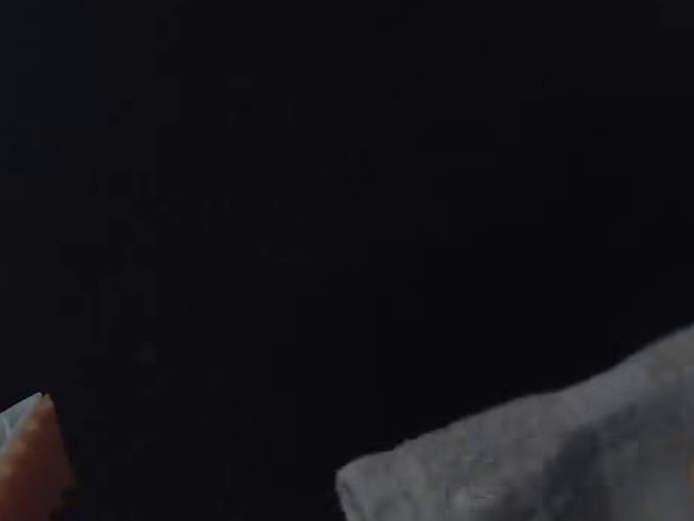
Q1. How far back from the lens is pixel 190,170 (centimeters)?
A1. 25.8 cm

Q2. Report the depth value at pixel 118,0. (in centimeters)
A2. 27.7 cm

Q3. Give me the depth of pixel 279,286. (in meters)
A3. 0.244 m

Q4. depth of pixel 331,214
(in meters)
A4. 0.246 m

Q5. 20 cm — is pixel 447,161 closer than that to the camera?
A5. No

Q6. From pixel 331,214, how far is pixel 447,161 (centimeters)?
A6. 3.8 cm

